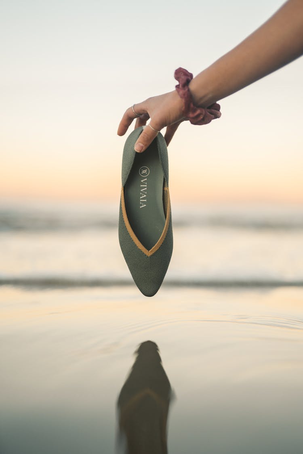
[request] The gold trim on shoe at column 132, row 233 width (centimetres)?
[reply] Best guess: 6.4cm.
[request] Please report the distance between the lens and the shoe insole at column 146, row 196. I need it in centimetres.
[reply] The depth is 91.8cm.
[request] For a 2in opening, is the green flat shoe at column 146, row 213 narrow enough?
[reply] no
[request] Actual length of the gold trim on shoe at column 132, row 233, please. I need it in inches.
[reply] That's around 4.1in.
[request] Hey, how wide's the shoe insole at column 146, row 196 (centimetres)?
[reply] Probably around 6.0cm.
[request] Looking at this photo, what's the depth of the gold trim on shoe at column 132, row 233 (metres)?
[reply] Estimated at 0.865m.
